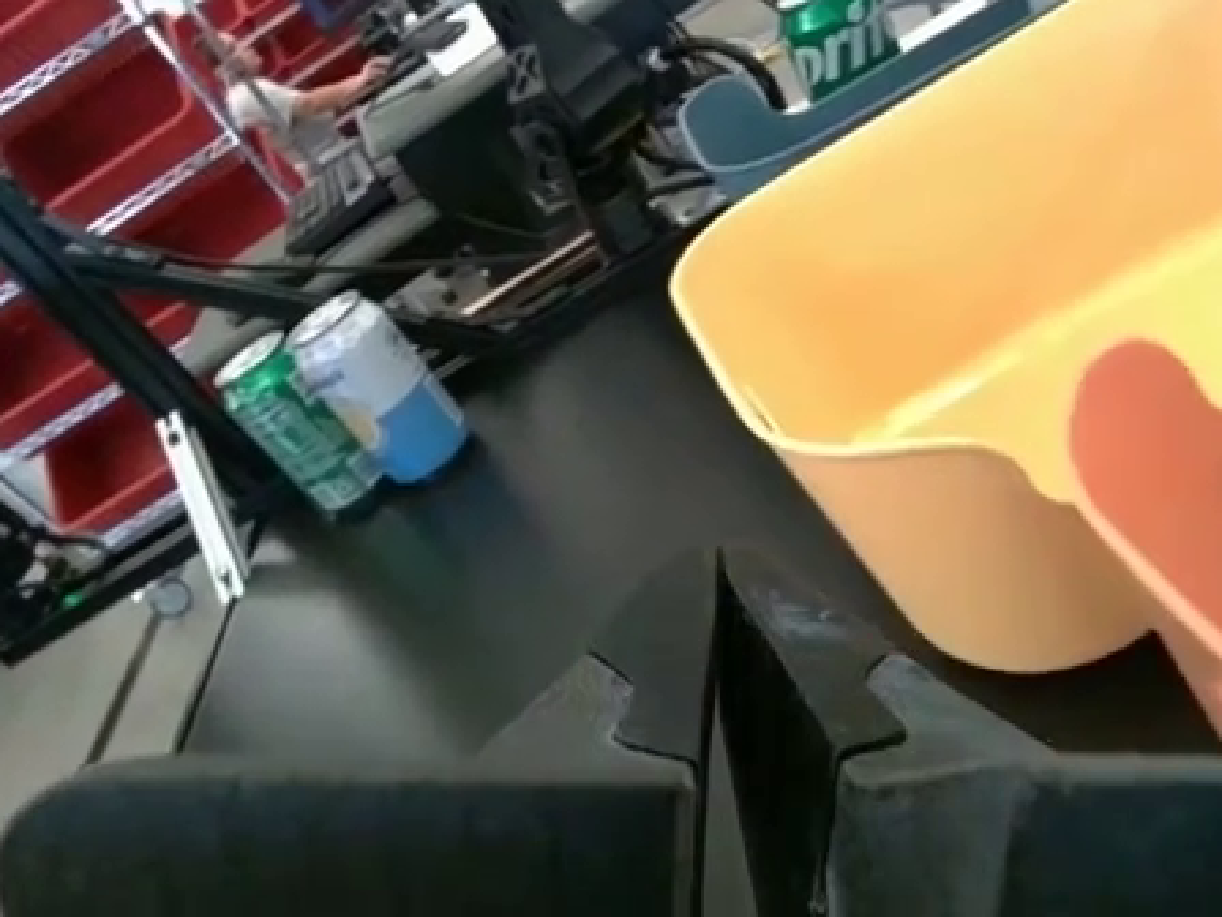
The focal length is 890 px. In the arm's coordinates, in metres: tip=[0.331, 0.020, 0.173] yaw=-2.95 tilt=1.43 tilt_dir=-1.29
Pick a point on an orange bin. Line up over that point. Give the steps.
Orange bin: pixel (1160, 178)
Spot straight below the gripper: below the image
Gap right in the image ≈ 0.167 m
Gap up in the image ≈ 0.280 m
Image right, in the arm's axes = (cos(yaw), sin(yaw)) = (cos(-2.95), sin(-2.95)) = (-0.982, -0.190)
Image up, in the arm's axes = (-sin(yaw), cos(yaw)) = (0.190, -0.982)
Move = gap right × image right + gap up × image up = 0.167 × (-0.982, -0.190) + 0.280 × (0.190, -0.982) = (-0.111, -0.307) m
Target = tip + move = (0.331, 0.020) + (-0.111, -0.307) = (0.220, -0.287) m
Distance to move = √((-0.111)² + (-0.307)²) = 0.326 m
Lined up already (within 0.02 m)? 0.326 ≥ 0.02, so no
